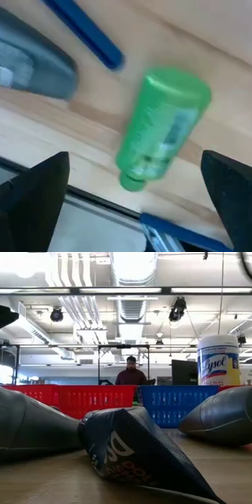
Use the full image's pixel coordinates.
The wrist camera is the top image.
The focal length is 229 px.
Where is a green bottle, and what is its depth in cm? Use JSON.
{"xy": [162, 124], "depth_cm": 13.3}
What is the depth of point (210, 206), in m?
0.214
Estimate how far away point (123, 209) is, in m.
0.249
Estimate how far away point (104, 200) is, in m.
0.245
